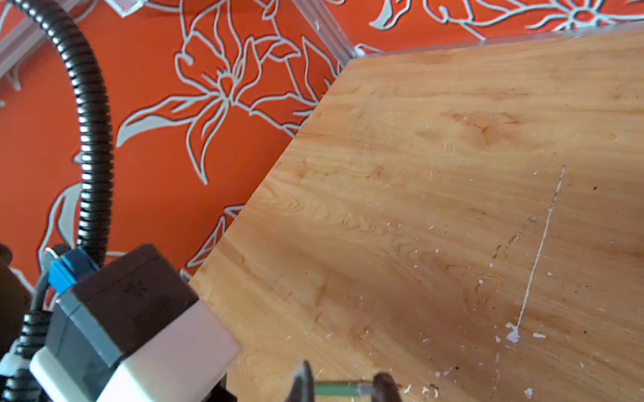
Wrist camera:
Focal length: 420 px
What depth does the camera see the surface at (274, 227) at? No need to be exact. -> 705 mm.
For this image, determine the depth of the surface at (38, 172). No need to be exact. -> 671 mm.
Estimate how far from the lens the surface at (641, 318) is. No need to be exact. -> 308 mm.
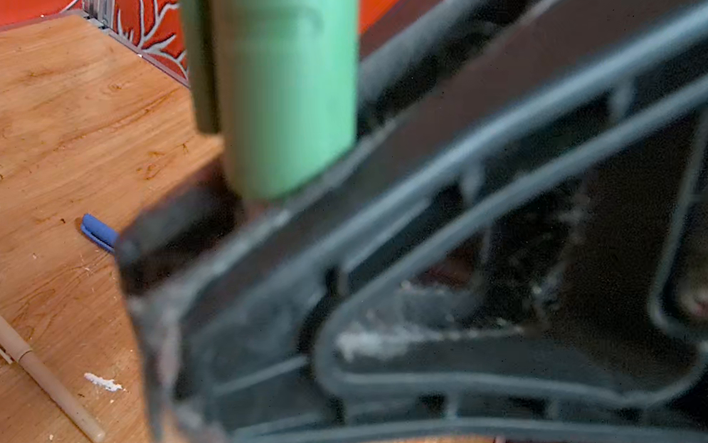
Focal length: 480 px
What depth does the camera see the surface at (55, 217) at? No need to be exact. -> 402 mm.
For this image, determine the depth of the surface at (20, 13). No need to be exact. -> 612 mm.
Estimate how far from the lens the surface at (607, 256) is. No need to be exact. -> 73 mm.
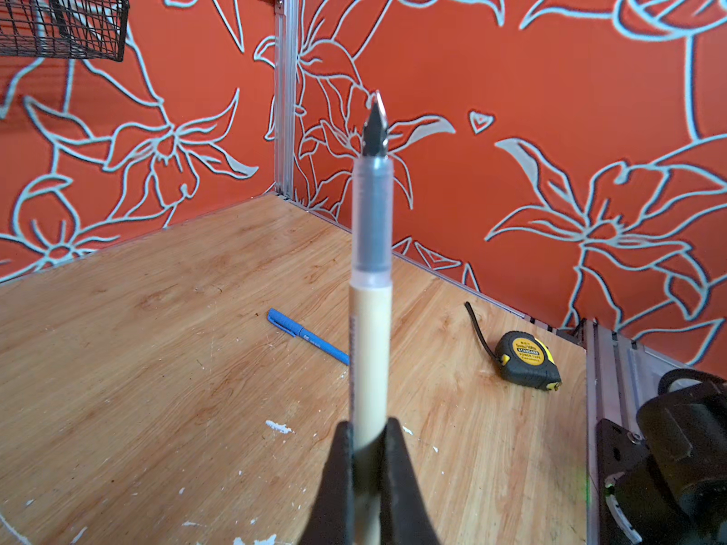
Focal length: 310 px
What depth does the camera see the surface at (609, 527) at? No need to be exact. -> 297 mm.
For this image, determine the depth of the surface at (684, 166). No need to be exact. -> 411 mm.
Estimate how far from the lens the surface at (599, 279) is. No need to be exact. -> 522 mm.
